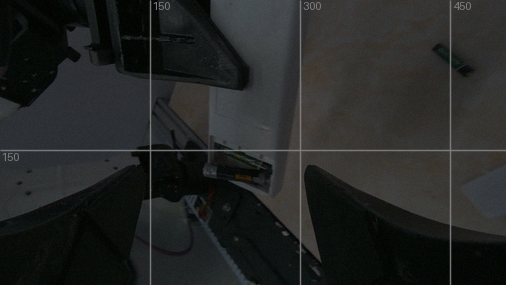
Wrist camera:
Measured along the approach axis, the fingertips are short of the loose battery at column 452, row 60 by 5.8 inches.
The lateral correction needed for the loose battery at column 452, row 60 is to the right.
